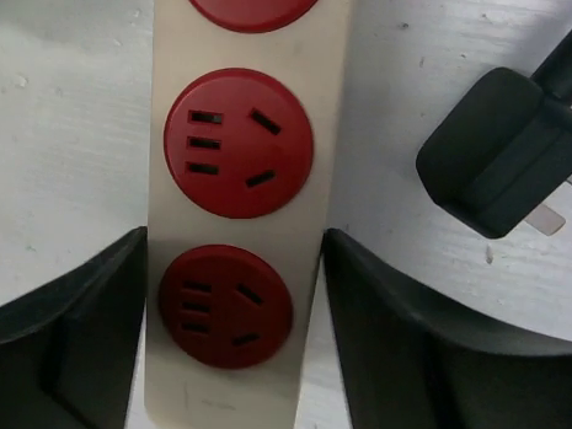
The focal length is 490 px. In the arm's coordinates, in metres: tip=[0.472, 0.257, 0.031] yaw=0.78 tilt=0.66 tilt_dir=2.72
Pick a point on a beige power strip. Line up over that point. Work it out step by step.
Beige power strip: pixel (229, 401)
Going straight down, the gripper lands at: (236, 240)
Offset right in the image ≈ 0.002 m
Offset up in the image ≈ -0.045 m
Image right, in the arm's axes = (cos(yaw), sin(yaw)) = (cos(0.78), sin(0.78)) = (0.711, 0.703)
Image up, in the arm's axes = (-sin(yaw), cos(yaw)) = (-0.703, 0.711)
Move = offset right × image right + offset up × image up = 0.002 × (0.711, 0.703) + (-0.045) × (-0.703, 0.711) = (0.033, -0.031) m
New position = tip + move = (0.472, 0.257) + (0.033, -0.031) = (0.505, 0.226) m
Length of the move = √(0.033² + (-0.031)²) = 0.045 m
Already lined up (within 0.02 m)? 0.045 ≥ 0.02, so no
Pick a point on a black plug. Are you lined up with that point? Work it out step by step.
Black plug: pixel (511, 143)
Going straight down, the gripper lands at: (236, 240)
Offset right in the image ≈ 0.068 m
Offset up in the image ≈ 0.036 m
Image right, in the arm's axes = (cos(yaw), sin(yaw)) = (cos(0.78), sin(0.78)) = (0.711, 0.703)
Image up, in the arm's axes = (-sin(yaw), cos(yaw)) = (-0.703, 0.711)
Move = offset right × image right + offset up × image up = 0.068 × (0.711, 0.703) + 0.036 × (-0.703, 0.711) = (0.023, 0.073) m
New position = tip + move = (0.472, 0.257) + (0.023, 0.073) = (0.495, 0.330) m
Length of the move = √(0.023² + 0.073²) = 0.077 m
Lined up (within 0.02 m)? 0.077 ≥ 0.02, so no
